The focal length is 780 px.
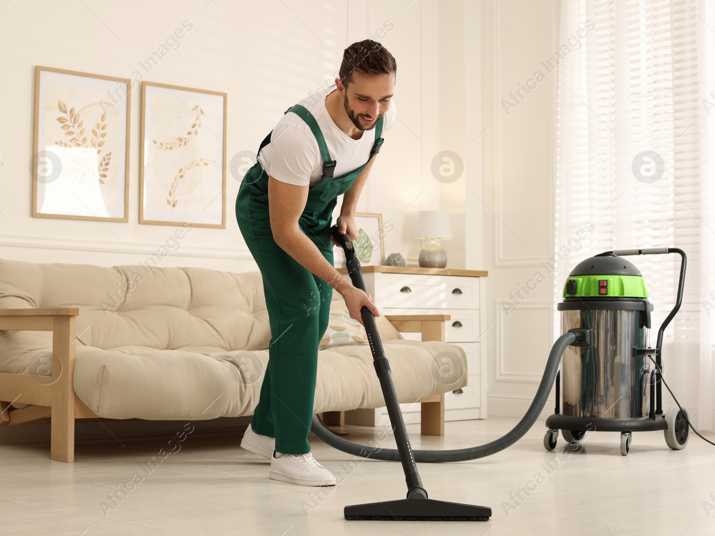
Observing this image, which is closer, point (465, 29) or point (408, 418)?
point (408, 418)

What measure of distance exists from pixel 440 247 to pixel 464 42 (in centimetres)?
133

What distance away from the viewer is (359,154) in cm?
217

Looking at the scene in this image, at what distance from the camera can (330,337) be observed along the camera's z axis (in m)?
3.55

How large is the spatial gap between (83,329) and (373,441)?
1.29 m

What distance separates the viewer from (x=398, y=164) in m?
4.88

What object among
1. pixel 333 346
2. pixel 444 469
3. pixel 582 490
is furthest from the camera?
pixel 333 346

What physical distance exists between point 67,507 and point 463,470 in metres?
1.22

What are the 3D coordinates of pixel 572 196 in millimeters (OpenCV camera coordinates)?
(1221, -405, 4442)

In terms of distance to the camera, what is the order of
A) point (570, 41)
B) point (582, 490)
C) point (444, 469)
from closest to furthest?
point (582, 490)
point (444, 469)
point (570, 41)

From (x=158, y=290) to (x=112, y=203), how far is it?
59 centimetres

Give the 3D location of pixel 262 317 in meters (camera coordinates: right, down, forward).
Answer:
(-0.45, 0.23, 3.70)

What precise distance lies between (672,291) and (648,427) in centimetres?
118

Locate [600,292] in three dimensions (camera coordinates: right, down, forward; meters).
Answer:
(0.94, 0.09, 3.04)

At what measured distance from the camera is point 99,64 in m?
3.79

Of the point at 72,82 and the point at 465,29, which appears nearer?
the point at 72,82

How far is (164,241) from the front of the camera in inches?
155

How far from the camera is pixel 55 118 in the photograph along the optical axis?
3655 mm

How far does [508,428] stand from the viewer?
3.95 m

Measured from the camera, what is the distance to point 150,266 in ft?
12.2

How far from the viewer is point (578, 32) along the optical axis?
4462 millimetres

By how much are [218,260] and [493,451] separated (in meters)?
2.01
